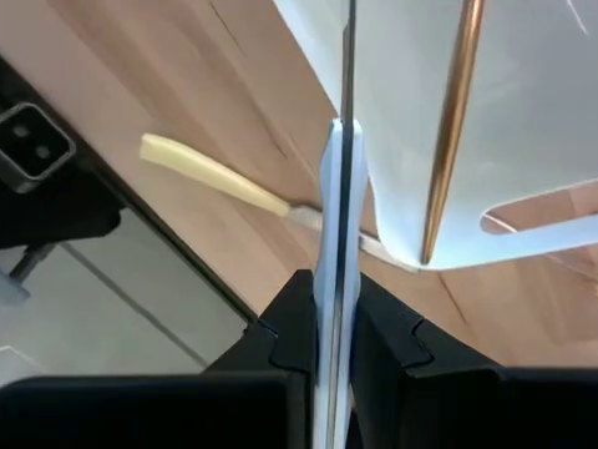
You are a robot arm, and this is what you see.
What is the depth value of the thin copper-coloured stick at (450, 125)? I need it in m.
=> 0.163 m
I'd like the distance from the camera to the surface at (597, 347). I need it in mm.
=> 307 mm
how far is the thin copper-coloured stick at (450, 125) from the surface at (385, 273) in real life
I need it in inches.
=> 6.6 in
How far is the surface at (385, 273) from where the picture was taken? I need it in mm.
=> 313 mm
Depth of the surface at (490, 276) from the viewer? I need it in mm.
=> 288 mm
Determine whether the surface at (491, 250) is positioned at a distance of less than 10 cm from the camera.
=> no
